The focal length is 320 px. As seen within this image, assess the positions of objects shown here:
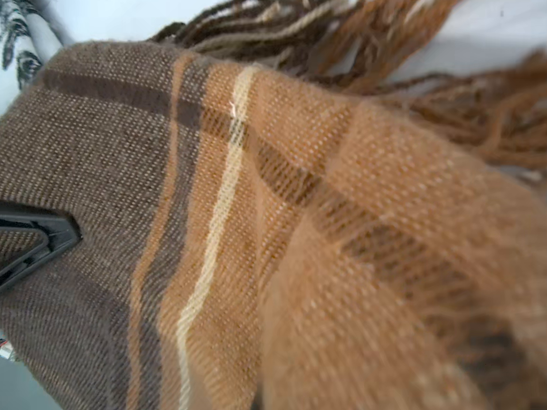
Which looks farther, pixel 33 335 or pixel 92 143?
pixel 33 335

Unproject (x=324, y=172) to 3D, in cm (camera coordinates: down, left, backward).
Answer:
(-0.9, -1.5, -8.8)

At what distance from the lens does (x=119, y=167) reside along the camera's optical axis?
0.149 meters

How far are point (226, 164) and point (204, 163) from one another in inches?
0.45

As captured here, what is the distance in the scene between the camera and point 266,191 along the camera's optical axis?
104mm

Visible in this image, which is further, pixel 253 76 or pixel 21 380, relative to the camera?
pixel 21 380

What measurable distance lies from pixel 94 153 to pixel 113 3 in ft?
0.873

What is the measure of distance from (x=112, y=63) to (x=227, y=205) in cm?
8.2

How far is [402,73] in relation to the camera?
5.66 inches

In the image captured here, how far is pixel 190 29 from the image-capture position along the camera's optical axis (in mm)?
186

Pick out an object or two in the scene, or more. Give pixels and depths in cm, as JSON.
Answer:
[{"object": "scarf", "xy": [256, 215], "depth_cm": 11.5}, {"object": "fringe", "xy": [504, 103], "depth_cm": 11.2}]

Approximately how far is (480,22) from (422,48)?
0.025 m

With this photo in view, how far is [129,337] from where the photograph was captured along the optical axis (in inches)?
6.34

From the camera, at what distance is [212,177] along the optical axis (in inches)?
5.12

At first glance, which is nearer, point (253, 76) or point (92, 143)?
point (253, 76)

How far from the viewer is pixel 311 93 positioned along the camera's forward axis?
0.323ft

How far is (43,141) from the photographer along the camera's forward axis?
0.161 meters

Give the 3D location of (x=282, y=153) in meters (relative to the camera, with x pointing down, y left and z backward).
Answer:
(-0.015, -0.003, -0.099)
